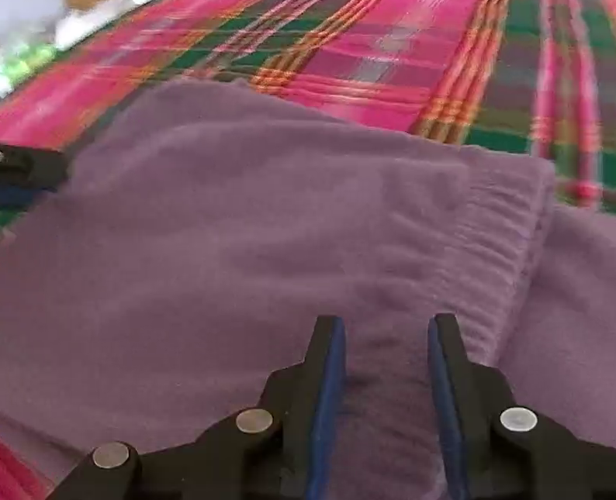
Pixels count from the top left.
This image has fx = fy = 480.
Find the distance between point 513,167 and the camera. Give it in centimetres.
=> 17.1 centimetres
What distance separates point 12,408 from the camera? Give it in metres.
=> 0.155 metres
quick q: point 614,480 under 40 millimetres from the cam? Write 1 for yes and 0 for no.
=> 0
